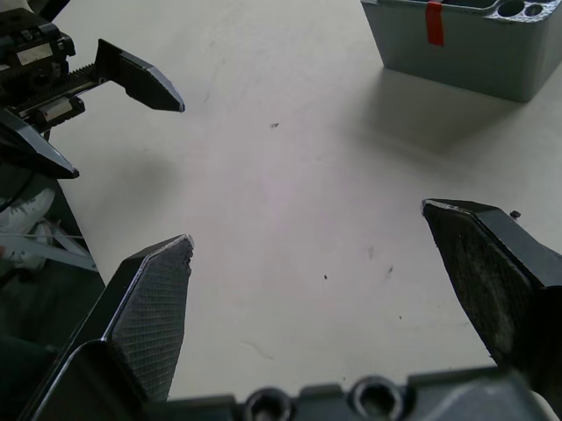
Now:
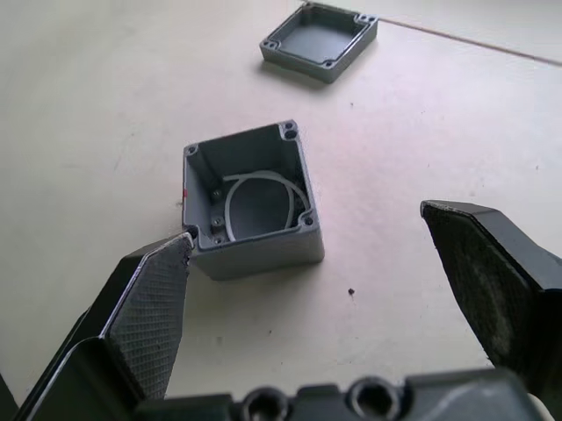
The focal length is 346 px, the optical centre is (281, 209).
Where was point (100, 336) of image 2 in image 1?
on the gripper
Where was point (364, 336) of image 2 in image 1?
hidden
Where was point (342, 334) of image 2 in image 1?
hidden
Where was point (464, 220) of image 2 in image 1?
on the gripper
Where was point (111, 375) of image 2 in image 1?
on the gripper
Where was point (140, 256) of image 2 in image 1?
on the gripper
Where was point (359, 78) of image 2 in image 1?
out of view
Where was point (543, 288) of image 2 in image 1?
on the gripper
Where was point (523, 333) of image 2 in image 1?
on the gripper
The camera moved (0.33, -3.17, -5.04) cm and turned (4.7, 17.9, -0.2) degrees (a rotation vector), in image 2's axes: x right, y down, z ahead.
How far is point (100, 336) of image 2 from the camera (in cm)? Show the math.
Same point in image 1: it moves with the camera, so can't triangulate
Estimated depth: about 5.9 cm
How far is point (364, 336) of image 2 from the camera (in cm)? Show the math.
Same point in image 1: hidden, so can't triangulate
Estimated depth: about 17.1 cm
